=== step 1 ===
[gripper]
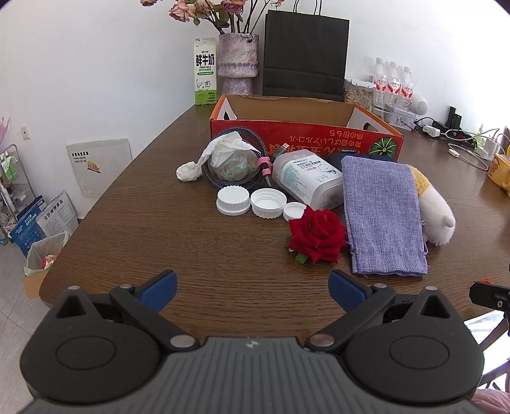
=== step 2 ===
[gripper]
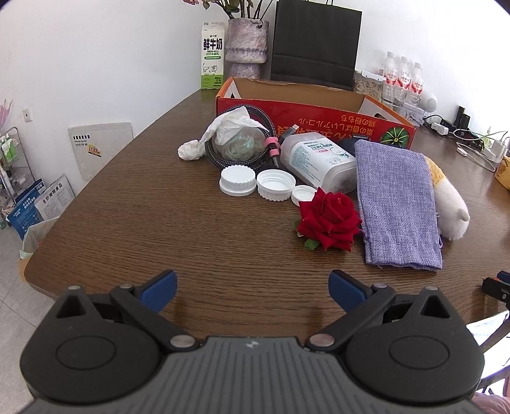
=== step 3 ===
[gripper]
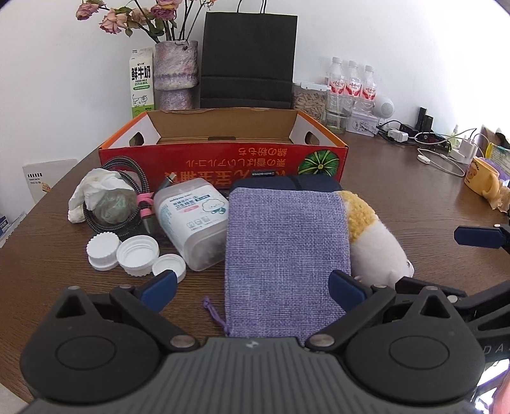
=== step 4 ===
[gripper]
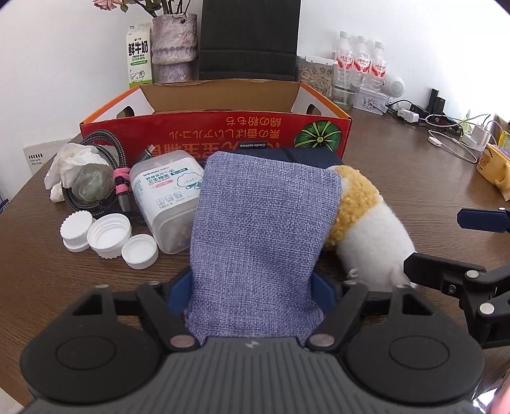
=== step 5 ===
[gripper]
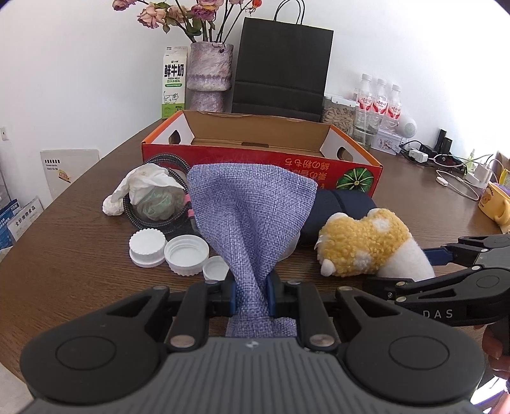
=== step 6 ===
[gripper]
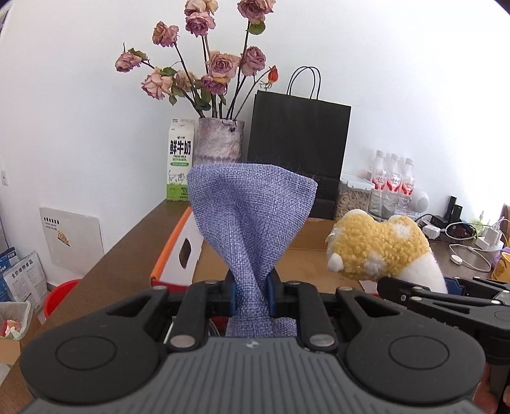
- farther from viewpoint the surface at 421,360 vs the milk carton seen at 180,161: the milk carton seen at 180,161
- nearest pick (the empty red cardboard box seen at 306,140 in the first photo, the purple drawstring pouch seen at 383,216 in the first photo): the purple drawstring pouch
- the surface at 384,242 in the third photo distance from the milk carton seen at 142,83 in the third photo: 717 mm
